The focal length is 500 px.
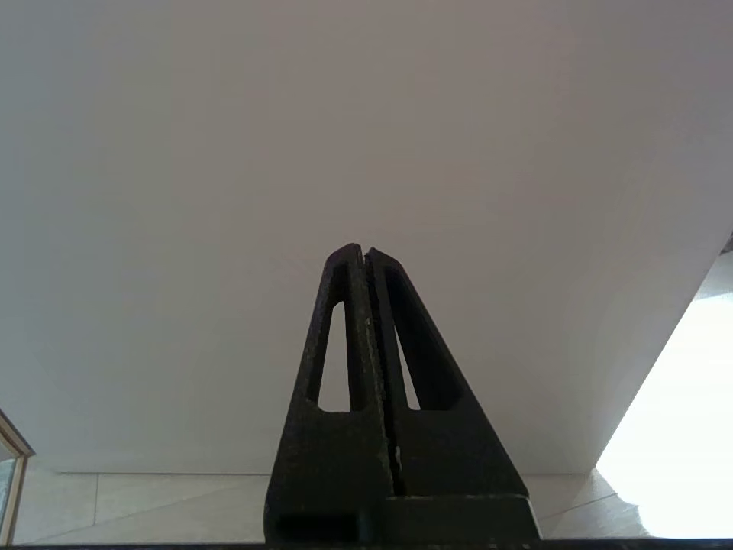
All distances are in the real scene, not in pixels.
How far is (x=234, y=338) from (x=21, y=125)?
0.323 m

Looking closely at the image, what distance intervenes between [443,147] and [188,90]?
0.230 meters

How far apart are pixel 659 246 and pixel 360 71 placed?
14.44 inches

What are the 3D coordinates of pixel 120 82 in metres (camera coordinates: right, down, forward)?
(-0.209, -0.163, 0.399)

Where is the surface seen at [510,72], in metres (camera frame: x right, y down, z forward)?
(0.116, -0.166, 0.419)

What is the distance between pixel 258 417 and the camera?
717 millimetres

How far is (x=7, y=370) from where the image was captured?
63.4cm

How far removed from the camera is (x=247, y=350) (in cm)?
62.2

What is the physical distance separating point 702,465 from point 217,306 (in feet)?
2.920

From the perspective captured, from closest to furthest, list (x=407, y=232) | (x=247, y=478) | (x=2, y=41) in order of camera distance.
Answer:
1. (x=2, y=41)
2. (x=407, y=232)
3. (x=247, y=478)

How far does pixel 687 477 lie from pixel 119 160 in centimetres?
101.4

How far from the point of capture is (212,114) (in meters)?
0.423

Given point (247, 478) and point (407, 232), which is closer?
point (407, 232)

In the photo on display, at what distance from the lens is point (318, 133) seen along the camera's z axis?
441 mm

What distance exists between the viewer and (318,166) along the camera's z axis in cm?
46.2

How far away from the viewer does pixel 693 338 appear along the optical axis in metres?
1.130

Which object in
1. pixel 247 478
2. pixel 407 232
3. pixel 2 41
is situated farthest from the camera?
pixel 247 478

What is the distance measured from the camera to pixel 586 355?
2.145ft

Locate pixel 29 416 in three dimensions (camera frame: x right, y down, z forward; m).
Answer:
(-0.523, 0.220, 0.706)

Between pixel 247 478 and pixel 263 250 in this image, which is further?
pixel 247 478

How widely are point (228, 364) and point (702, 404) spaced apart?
915 mm

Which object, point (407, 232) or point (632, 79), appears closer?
point (632, 79)

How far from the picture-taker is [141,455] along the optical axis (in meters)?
0.782
